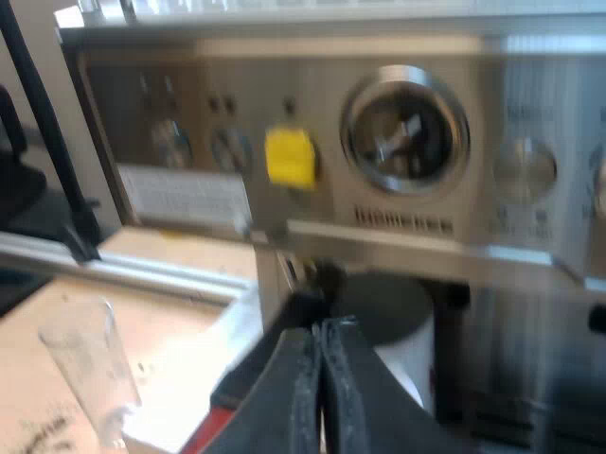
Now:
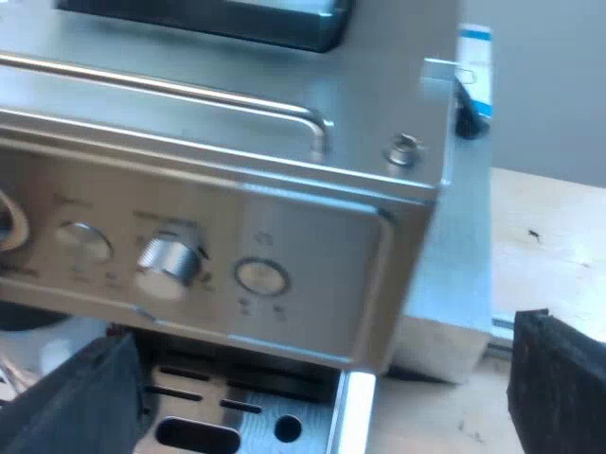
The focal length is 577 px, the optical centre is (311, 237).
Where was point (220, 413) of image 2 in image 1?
out of view
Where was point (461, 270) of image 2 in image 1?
out of view
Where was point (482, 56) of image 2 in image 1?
out of view
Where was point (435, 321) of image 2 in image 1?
out of view
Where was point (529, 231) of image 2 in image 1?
out of view
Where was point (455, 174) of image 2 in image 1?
out of view
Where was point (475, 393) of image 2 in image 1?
out of view
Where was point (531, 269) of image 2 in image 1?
out of view
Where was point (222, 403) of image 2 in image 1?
out of view
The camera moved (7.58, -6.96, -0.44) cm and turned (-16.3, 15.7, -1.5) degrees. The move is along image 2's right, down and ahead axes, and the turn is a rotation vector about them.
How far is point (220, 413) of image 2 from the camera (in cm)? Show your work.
Same point in image 1: out of view, so can't triangulate
Depth ≈ 39.0 cm
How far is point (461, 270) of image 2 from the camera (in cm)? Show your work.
Same point in image 1: out of view, so can't triangulate
Depth ≈ 45.9 cm
